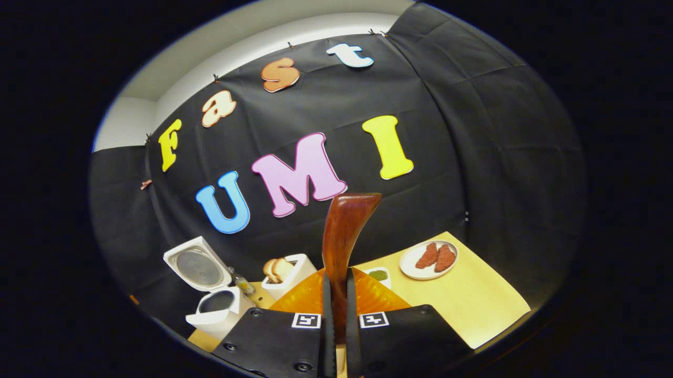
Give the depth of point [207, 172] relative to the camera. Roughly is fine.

It's about 68 cm away.

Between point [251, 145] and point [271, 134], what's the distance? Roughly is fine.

Best guess: 11 cm.

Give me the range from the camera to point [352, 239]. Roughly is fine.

11 cm from the camera.

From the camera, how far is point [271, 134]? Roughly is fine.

The camera is 67 cm from point [271, 134].

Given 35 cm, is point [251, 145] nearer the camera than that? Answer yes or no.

no

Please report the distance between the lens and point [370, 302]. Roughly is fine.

It's about 8 cm away.

